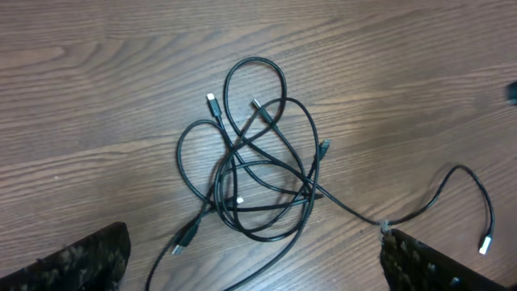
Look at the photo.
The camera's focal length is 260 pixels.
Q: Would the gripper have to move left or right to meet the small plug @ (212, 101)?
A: Left.
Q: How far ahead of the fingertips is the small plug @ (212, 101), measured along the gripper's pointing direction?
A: 0.250 metres.
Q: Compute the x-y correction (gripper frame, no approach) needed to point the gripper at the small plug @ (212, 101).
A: Left: 0.058 metres and down: 0.023 metres.
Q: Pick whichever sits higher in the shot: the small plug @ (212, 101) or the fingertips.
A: The small plug @ (212, 101).
